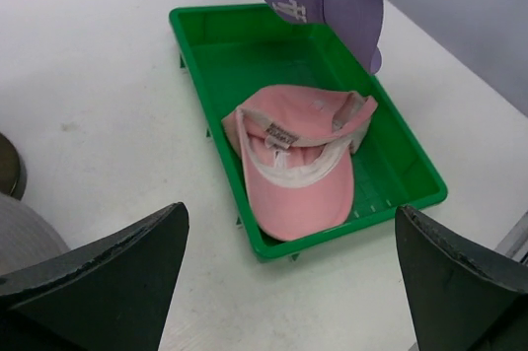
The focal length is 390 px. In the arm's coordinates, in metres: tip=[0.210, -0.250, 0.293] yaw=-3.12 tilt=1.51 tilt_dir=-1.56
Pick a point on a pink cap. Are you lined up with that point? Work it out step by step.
Pink cap: at (293, 192)
Going straight down, the gripper lands at: (232, 348)
Gap right in the picture ≈ 0.049 m
Gap up in the picture ≈ 0.172 m
Picture right, in the arm's axes = (cos(yaw), sin(yaw)) = (cos(-3.12), sin(-3.12)) = (-1.000, -0.022)
Picture up, in the arm's axes = (-sin(yaw), cos(yaw)) = (0.022, -1.000)
Move = gap right × picture right + gap up × picture up = 0.049 × (-1.000, -0.022) + 0.172 × (0.022, -1.000) = (-0.045, -0.173) m
New position = tip + move = (0.210, -0.250) + (-0.045, -0.173) = (0.165, -0.423) m
Distance to move = √((-0.045)² + (-0.173)²) = 0.179 m
Lined up (within 0.02 m)? 0.179 ≥ 0.02, so no
